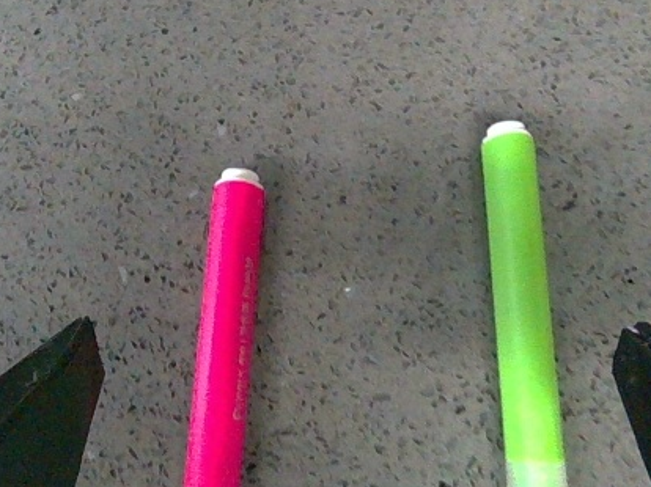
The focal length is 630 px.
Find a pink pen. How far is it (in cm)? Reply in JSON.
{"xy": [213, 467], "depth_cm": 16.0}
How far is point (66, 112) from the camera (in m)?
0.214
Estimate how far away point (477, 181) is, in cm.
19.1
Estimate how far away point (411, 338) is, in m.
0.177
